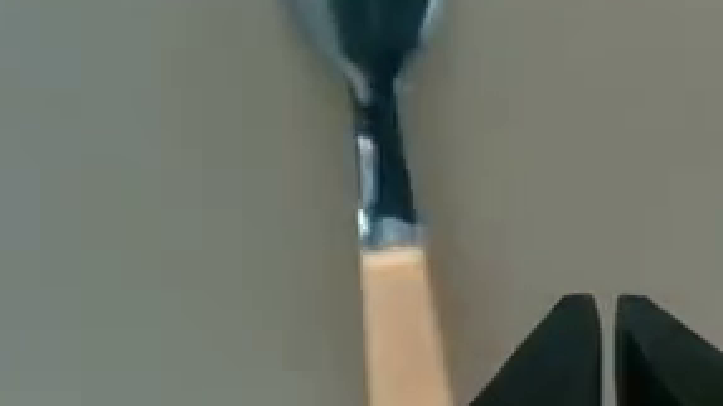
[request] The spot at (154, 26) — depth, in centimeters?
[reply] Approx. 13.6 cm.
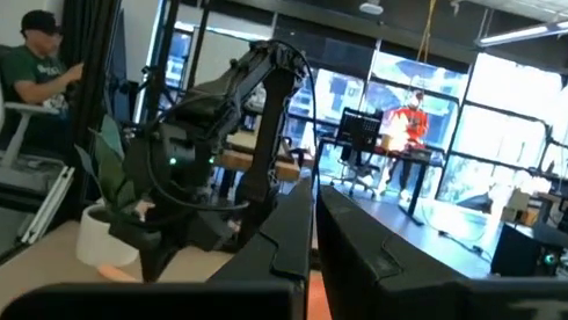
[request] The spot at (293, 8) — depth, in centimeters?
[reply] Approx. 431.8 cm.
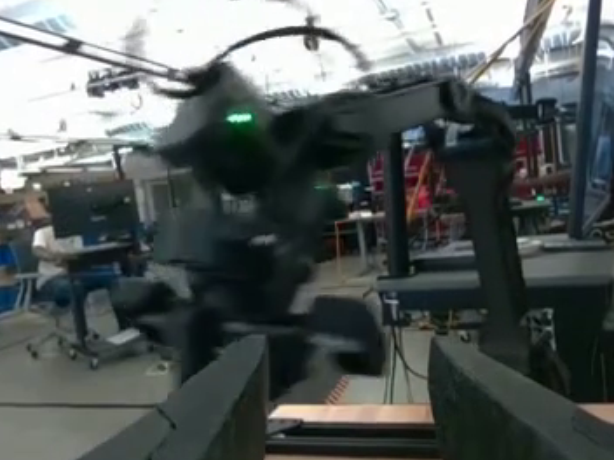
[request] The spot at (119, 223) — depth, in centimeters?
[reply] Approx. 458.0 cm.
